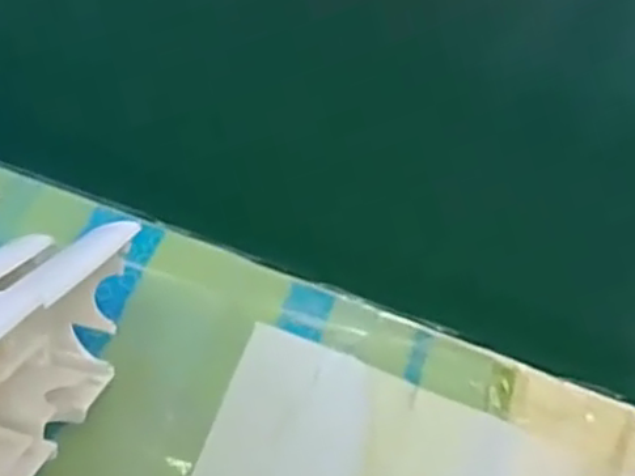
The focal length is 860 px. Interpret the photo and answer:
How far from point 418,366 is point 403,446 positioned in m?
0.04

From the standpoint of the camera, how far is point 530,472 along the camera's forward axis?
341mm

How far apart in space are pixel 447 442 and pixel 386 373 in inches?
1.40

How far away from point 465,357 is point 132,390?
0.14 meters

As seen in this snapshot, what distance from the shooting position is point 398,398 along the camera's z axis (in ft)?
1.13

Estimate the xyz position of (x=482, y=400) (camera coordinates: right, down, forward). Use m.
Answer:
(0.063, 0.065, 0.354)

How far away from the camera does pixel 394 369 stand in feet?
1.16

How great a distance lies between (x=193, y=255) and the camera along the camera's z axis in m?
0.37

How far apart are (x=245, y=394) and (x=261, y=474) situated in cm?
3.2

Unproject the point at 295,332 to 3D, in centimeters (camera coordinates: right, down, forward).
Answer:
(-1.0, 3.9, 34.9)

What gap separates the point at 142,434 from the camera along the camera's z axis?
0.31 meters

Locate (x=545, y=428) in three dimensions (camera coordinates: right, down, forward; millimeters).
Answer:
(88, 76, 357)

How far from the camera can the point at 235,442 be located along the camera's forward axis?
31.8 cm

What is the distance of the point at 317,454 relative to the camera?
321 millimetres

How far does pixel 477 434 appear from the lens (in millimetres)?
342

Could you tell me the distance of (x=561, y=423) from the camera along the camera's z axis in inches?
14.17
